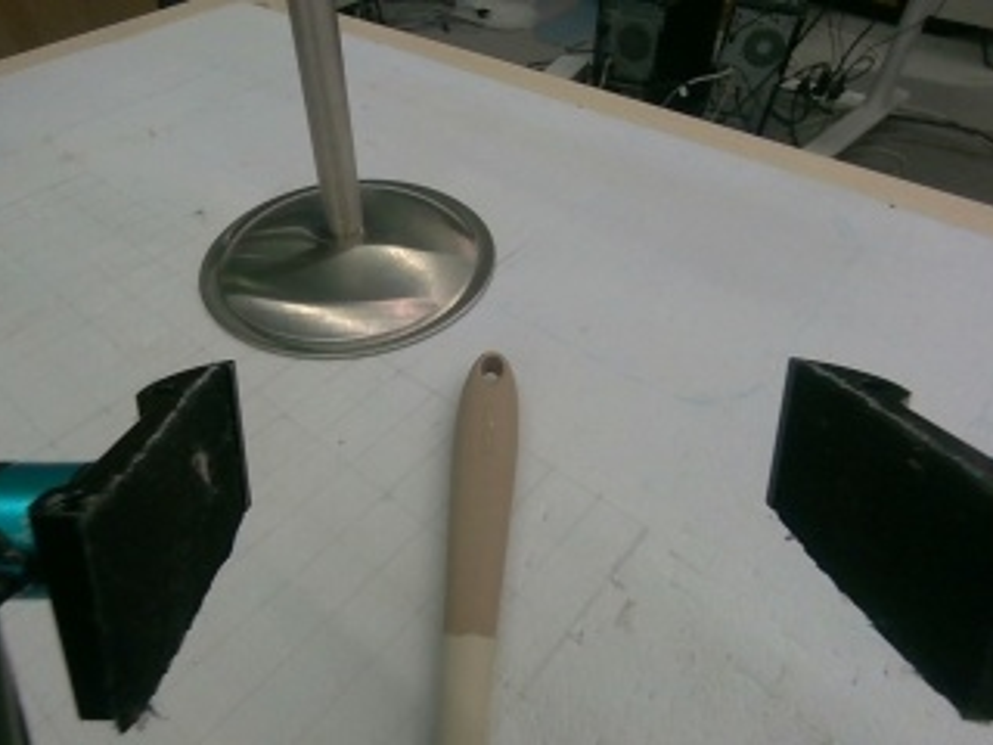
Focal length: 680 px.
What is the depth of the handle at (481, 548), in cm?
21.9
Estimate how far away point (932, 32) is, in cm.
215.2
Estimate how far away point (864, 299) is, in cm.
30.8
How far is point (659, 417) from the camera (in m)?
0.263
